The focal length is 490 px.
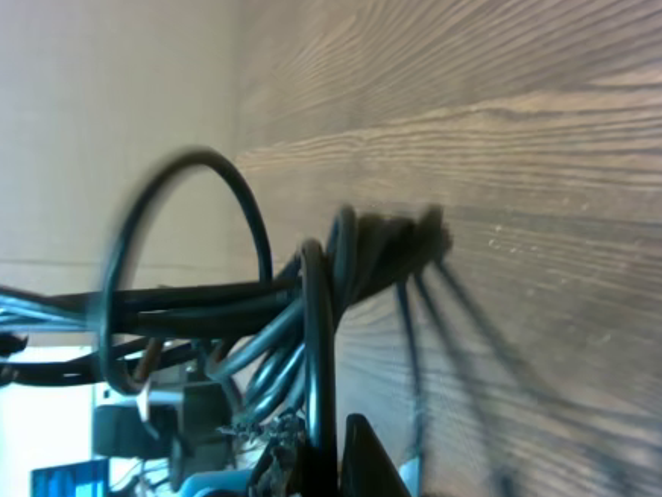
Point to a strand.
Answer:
[312, 319]

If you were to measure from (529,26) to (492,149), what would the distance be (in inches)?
3.03

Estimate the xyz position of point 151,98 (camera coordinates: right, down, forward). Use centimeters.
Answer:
(-31.9, -26.6, 88.0)

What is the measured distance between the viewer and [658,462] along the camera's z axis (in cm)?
22.4

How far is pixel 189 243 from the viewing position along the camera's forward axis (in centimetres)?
92.9

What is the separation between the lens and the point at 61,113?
2.705 feet

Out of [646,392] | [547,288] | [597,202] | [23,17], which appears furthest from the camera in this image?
[23,17]

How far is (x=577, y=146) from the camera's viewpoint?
26.9 cm

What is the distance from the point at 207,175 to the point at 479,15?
26.74 inches

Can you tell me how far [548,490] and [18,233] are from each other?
848 millimetres

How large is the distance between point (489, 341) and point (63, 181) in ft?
2.534

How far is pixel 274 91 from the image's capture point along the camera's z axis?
755 mm

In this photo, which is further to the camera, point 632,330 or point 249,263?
point 249,263

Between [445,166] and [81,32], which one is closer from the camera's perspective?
[445,166]

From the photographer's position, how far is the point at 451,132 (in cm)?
36.8

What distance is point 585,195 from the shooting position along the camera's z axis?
26.4cm

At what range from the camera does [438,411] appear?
1.224 ft

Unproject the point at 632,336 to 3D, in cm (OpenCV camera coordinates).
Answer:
(14.8, 4.3, 23.7)
